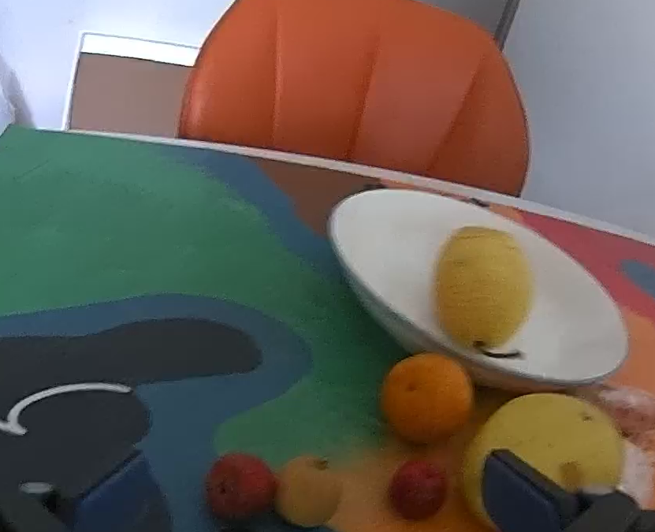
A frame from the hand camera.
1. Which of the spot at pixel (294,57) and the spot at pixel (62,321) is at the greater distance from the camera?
the spot at pixel (294,57)
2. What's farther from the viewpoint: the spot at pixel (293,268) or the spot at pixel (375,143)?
the spot at pixel (375,143)
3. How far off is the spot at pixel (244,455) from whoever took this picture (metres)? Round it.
0.20 metres
